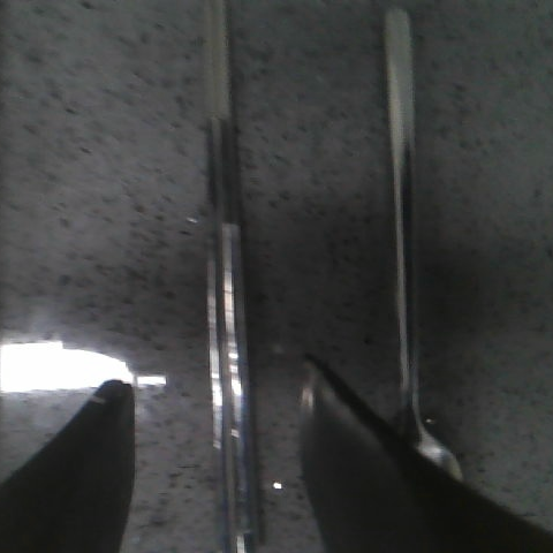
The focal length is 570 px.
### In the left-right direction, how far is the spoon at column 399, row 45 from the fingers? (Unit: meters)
right 0.057

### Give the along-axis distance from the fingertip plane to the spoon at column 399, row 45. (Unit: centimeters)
10.0

